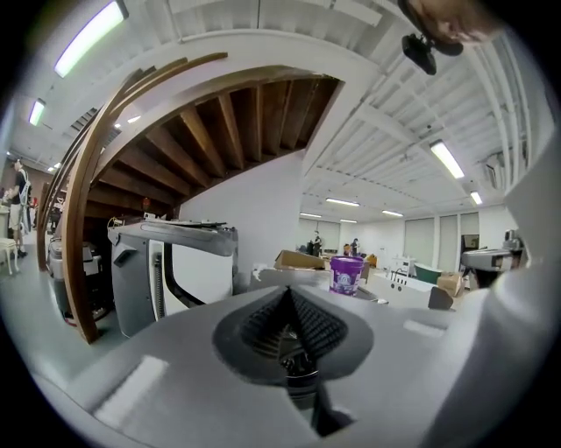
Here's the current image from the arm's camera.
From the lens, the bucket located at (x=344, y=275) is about 21.1 inches away.
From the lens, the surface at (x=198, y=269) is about 19.6 inches away.
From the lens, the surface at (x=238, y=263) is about 67.5 inches away.
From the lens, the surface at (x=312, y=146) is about 66.3 inches away.
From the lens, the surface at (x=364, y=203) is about 166.3 inches away.
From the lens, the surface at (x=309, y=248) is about 220.2 inches away.
